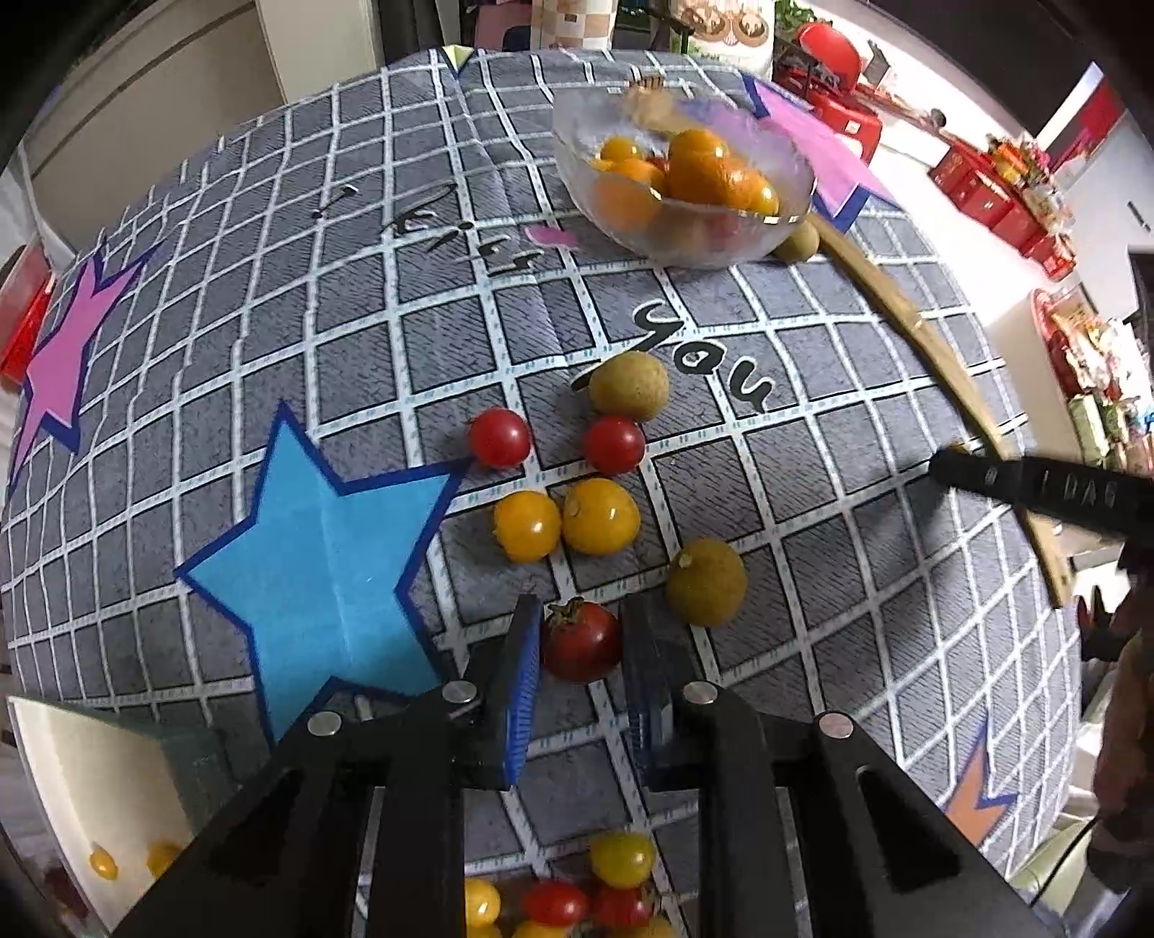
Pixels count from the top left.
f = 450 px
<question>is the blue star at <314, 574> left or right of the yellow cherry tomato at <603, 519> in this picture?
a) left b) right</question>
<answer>a) left</answer>
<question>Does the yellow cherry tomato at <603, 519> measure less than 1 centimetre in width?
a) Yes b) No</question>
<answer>b) No</answer>
